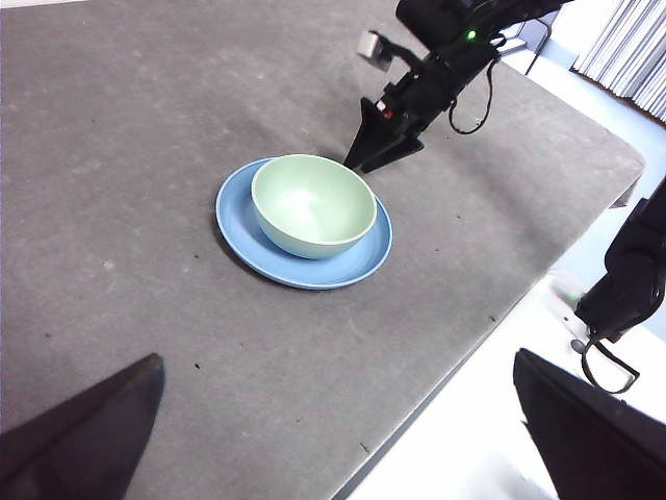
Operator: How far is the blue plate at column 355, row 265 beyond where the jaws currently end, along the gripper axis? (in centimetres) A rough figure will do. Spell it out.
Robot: thirty-eight centimetres
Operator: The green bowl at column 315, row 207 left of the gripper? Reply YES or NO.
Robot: YES
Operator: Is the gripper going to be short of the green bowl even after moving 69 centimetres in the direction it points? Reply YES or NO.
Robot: NO
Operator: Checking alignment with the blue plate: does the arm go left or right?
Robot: right
